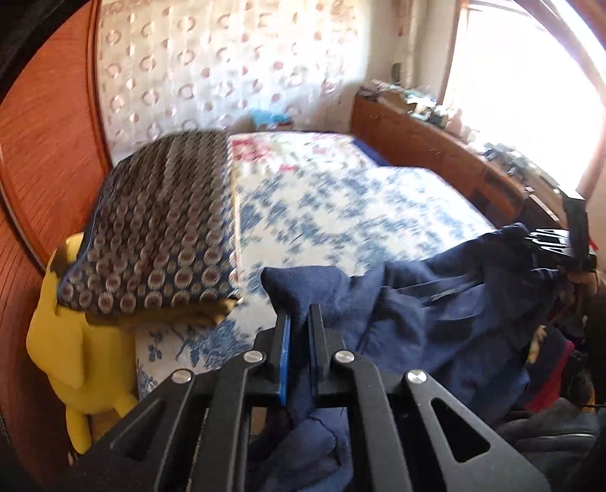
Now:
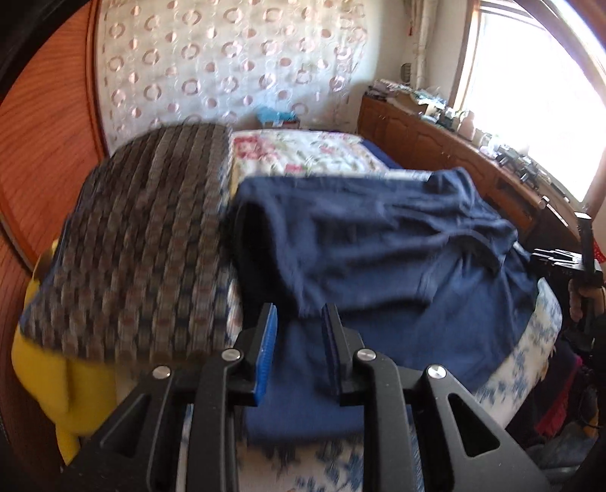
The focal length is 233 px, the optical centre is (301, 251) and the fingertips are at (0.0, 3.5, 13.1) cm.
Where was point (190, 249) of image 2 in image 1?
[201, 227]
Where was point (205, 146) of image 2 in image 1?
[209, 151]
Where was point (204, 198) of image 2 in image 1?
[211, 191]
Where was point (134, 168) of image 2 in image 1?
[150, 170]
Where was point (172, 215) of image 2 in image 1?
[187, 205]
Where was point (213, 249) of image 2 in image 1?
[219, 227]
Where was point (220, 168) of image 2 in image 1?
[222, 170]
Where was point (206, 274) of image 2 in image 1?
[214, 244]
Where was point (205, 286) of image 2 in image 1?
[213, 252]
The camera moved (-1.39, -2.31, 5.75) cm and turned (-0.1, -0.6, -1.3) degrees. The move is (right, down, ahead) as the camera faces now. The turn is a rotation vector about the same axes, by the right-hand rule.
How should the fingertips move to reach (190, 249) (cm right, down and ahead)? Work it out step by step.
In image 1: (201, 227)
Lens distortion: too large to triangulate
Depth: about 14.8 cm
Right of the camera: about -7.7 cm
Down from the camera: about -0.1 cm
From the fingertips = (right, down, depth) - fingertips = (-7.7, -0.1, 14.8) - (0.0, 3.5, 13.1) = (-7.7, -3.6, 1.7) cm
Is that point where the fingertips would close? no
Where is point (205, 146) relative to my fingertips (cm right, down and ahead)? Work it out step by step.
In image 1: (209, 151)
Lens distortion: too large to triangulate
Depth: about 23.0 cm
Right of the camera: about -10.9 cm
Down from the camera: about -12.0 cm
From the fingertips = (right, down, depth) - fingertips = (-10.9, -12.0, 23.0) - (0.0, 3.5, 13.1) = (-10.9, -15.5, 9.9) cm
Is that point where the fingertips would close? no
